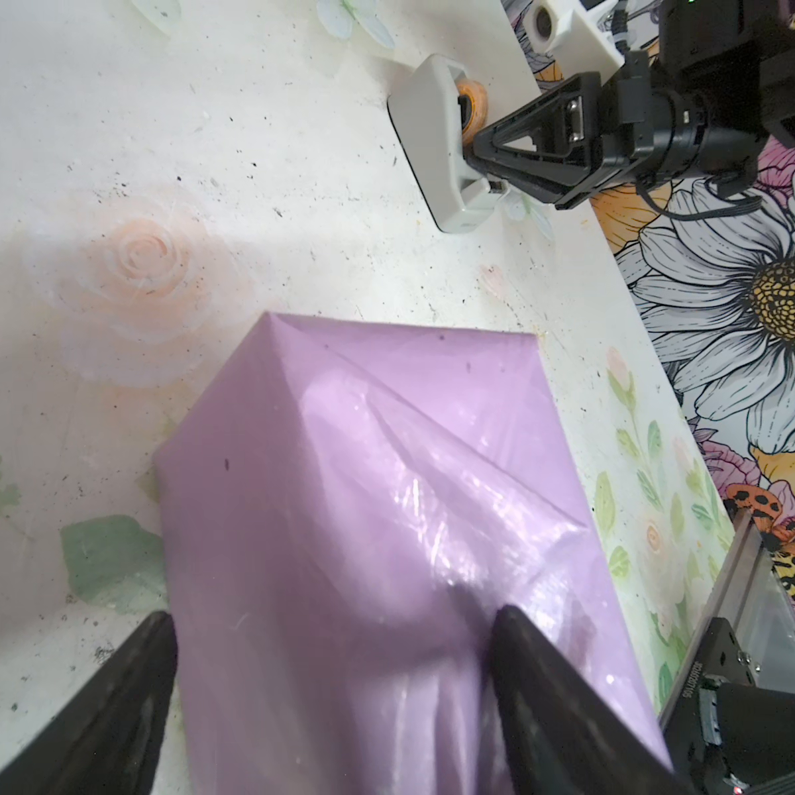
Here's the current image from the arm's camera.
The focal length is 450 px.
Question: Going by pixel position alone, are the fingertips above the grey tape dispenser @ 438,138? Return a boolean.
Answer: False.

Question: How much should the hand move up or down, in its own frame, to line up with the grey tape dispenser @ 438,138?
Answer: Jog 9.1 cm up.

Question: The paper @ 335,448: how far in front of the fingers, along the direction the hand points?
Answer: Estimated 1.2 cm.

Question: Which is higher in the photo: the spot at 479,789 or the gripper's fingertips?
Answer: In the photo, the gripper's fingertips appear higher than the spot at 479,789.

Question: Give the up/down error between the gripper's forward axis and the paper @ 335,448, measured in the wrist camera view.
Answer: 3.8 cm up in the wrist view.

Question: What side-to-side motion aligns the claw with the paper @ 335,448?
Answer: Close to 0.1 cm right.

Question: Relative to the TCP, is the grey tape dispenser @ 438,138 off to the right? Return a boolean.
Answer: true

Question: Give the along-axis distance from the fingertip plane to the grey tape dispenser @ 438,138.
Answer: 32.0 cm forward.

